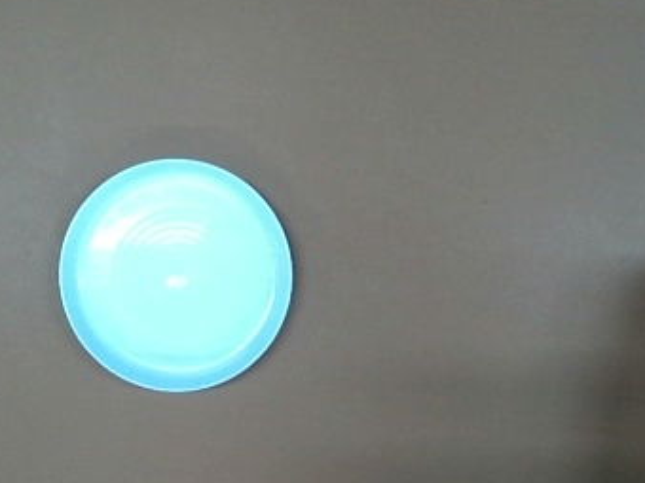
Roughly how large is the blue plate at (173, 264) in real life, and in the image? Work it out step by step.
Real size ≈ 18.4 cm
Opposite edges: (59, 275), (291, 275)
Size in pixels = 291 - 59 = 232 px
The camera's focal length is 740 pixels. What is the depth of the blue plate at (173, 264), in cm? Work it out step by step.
Distance = focal length · real size / size in pixels = 740 · 18.4 / 232 = 58.7 cm
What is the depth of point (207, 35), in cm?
58.9
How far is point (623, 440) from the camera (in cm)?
62.8
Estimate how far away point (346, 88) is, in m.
0.596
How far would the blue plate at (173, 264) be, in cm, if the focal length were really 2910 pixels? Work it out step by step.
Distance = focal length · real size / size in pixels = 2910 · 18.4 / 232 = 230.8 cm
